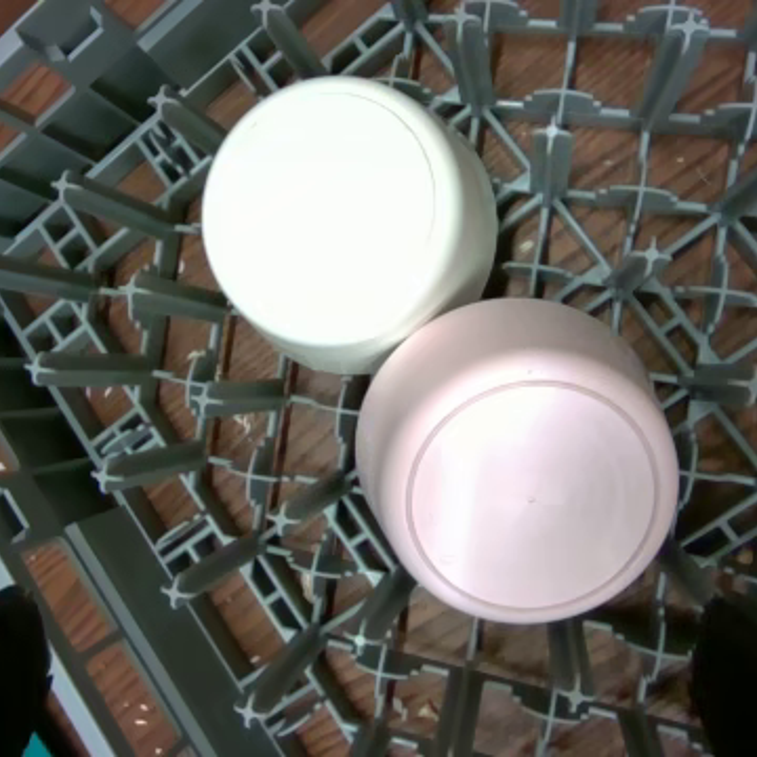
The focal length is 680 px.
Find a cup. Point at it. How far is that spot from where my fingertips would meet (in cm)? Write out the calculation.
Where the fingertips would meet: at (366, 626), depth: about 9.5 cm
Cup: at (516, 461), depth: about 21.7 cm
Forward = object depth - fingertip depth = 21.7 - 9.5 = 12.2 cm
Right of the fingertips: about 4.7 cm
Down from the fingertips: about -0.8 cm
Straight-line distance = sqrt(forward^2 + right^2 + down^2) = sqrt(12.2^2 + 4.7^2 + (-0.8)^2) = 13.1 cm
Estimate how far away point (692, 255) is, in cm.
29.5
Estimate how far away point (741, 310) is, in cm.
29.2
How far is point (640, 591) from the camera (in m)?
0.302
